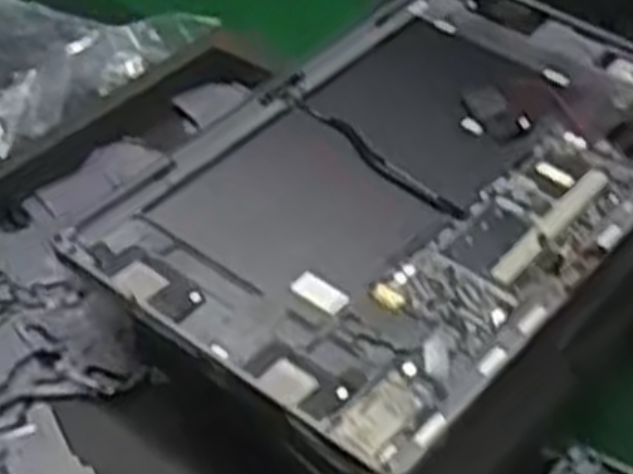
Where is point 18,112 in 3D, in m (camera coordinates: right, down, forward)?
(-0.157, -0.066, 0.625)

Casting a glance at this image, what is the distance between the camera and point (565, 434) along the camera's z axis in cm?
44.4

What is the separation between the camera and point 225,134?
1.602ft

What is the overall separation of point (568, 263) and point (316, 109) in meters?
0.139

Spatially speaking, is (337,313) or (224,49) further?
(224,49)

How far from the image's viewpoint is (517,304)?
41.9cm

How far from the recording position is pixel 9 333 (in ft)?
1.676

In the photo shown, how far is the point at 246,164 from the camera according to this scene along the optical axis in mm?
487

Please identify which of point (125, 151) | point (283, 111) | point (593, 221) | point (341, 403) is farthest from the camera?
point (125, 151)

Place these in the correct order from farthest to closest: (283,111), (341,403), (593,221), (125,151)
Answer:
(125,151)
(283,111)
(593,221)
(341,403)

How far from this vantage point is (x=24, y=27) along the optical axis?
68.8 cm

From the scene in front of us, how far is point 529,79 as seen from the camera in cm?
50.9

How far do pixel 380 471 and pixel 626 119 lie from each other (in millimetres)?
207

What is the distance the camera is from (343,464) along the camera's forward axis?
0.378 meters

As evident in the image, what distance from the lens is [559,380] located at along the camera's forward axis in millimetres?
424

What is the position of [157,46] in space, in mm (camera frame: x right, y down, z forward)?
(-88, -105, 645)

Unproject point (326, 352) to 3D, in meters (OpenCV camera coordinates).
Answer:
(0.004, 0.040, 0.406)

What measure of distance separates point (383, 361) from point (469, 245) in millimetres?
65

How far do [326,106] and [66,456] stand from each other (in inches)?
7.15

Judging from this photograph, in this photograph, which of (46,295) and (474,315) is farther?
(46,295)

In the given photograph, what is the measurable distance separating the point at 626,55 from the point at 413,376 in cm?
21.5

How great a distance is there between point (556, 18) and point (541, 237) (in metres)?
0.153

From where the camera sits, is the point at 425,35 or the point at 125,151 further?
the point at 125,151
